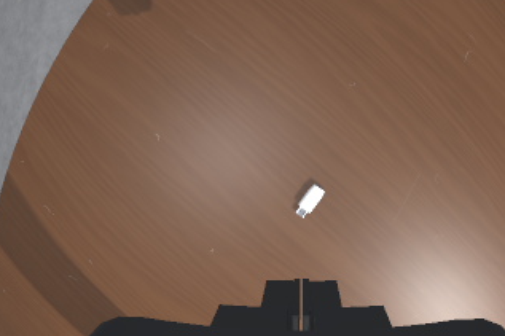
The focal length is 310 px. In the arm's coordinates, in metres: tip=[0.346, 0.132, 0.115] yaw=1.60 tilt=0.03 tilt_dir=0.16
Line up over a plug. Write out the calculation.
Plug: at (309, 199)
Where the gripper would land: (301, 194)
Error right in the image ~ 0.006 m
Error up in the image ~ -0.003 m
Image right, in the arm's axes = (cos(yaw), sin(yaw)) = (cos(1.60), sin(1.60)) = (-0.029, 1.000)
Image up, in the arm's axes = (-sin(yaw), cos(yaw)) = (-1.000, -0.029)
Move = error right * image right + error up * image up = 0.006 * (-0.029, 1.000) + (-0.003) * (-1.000, -0.029) = (0.003, 0.006) m
New position = tip + move = (0.346, 0.132) + (0.003, 0.006) = (0.349, 0.138) m
Length of the move = sqrt(0.003**2 + 0.006**2) = 0.007 m
Lined up before moving (within 0.02 m)? 0.007 < 0.02, so yes
